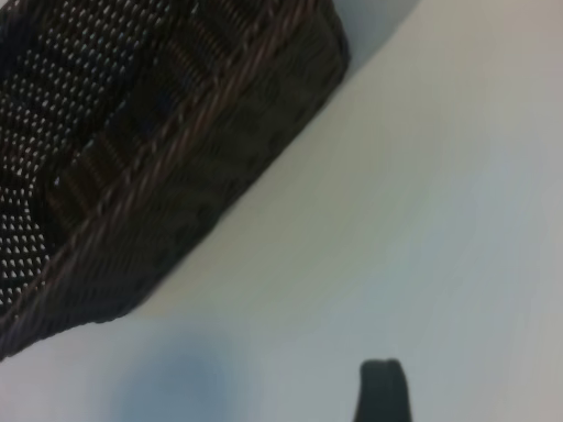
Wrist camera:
Give the depth of the point at (285, 36) relative to the camera.
Approximately 10.5 inches.

Work out how far the point at (135, 385) is from the point at (522, 281).
Approximately 9.8 inches.

The point at (339, 163): how much farther than the point at (551, 112)?
Approximately 2.4 inches.

How much greater is the camera distance to the point at (135, 385) than to the point at (522, 281)?
Approximately 4.4 inches.

